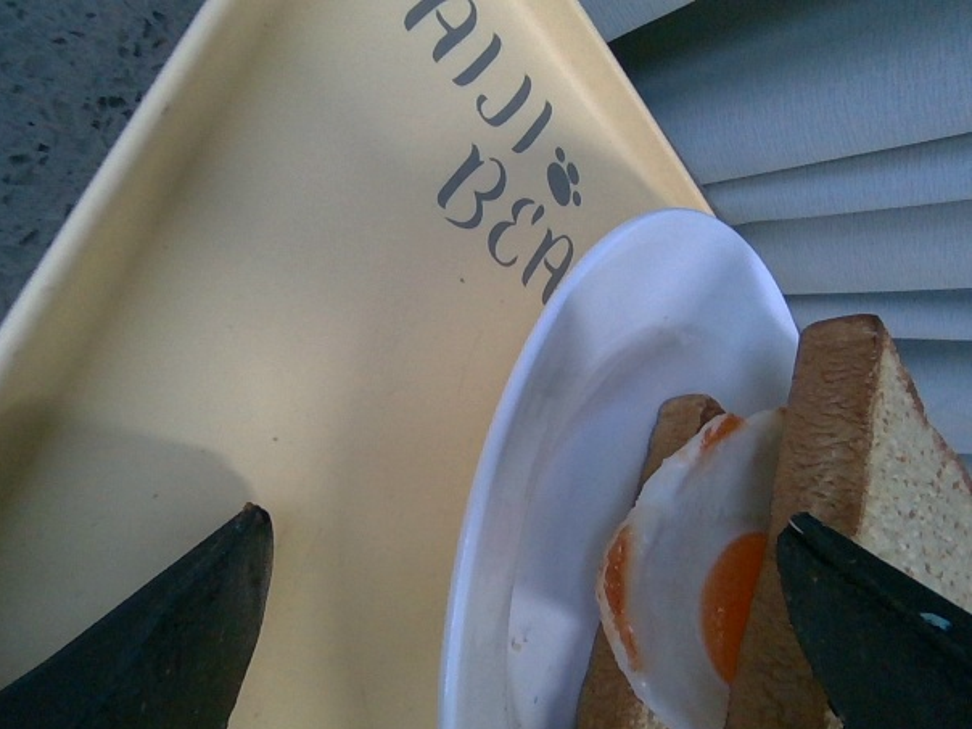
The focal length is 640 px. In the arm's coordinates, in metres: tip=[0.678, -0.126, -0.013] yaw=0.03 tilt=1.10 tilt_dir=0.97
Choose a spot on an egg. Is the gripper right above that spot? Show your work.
Egg: pixel (699, 597)
Spot straight below the gripper: (350, 536)
Gap right in the image: about 0.068 m
Gap up in the image: about -0.011 m
Image right, in the arm's axes = (cos(yaw), sin(yaw)) = (cos(0.03), sin(0.03)) = (1.000, 0.030)
Image up, in the arm's axes = (-sin(yaw), cos(yaw)) = (-0.030, 1.000)
Move = gap right * image right + gap up * image up = 0.068 * (1.000, 0.030) + (-0.011) * (-0.030, 1.000) = (0.068, -0.009) m
Target = tip + move = (0.678, -0.126) + (0.068, -0.009) = (0.746, -0.135) m
Length of the move = sqrt(0.068^2 + (-0.009)^2) = 0.069 m
Lined up (within 0.02 m)? 0.069 >= 0.02, so no
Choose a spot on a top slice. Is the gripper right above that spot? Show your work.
Top slice: pixel (844, 467)
Spot straight below the gripper: (350, 536)
Gap right in the image: about 0.080 m
Gap up in the image: about 0.018 m
Image right, in the arm's axes = (cos(yaw), sin(yaw)) = (cos(0.03), sin(0.03)) = (1.000, 0.030)
Image up, in the arm's axes = (-sin(yaw), cos(yaw)) = (-0.030, 1.000)
Move = gap right * image right + gap up * image up = 0.080 * (1.000, 0.030) + 0.018 * (-0.030, 1.000) = (0.079, 0.020) m
Target = tip + move = (0.678, -0.126) + (0.079, 0.020) = (0.757, -0.106) m
Length of the move = sqrt(0.079^2 + 0.020^2) = 0.081 m
Lined up (within 0.02 m)? 0.081 >= 0.02, so no
